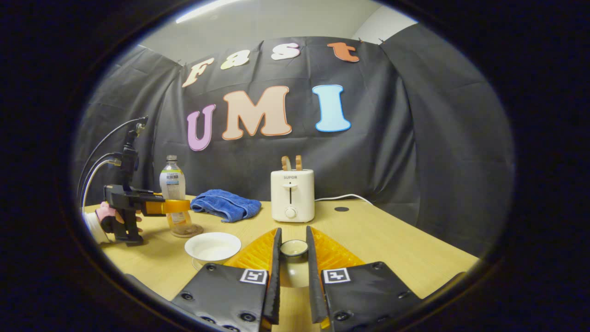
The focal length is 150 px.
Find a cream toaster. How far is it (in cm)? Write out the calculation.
Pixel: (292, 196)
Edges: (270, 194), (314, 192)
Span in the image = √((314 - 270)² + (194 - 192)²) = 44 px
Physical span ≈ 13.2 cm
Distance from the camera = focal length × physical span / span in the image = 150 × 13.2 / 44 = 45.0 cm
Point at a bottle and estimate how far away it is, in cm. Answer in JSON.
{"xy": [172, 184], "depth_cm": 25.2}
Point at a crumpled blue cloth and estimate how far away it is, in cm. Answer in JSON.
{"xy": [226, 205], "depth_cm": 46.5}
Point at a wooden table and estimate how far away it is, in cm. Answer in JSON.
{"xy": [392, 240], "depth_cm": 25.5}
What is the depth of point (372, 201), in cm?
69.6
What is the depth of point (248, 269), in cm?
6.5
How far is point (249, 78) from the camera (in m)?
0.751
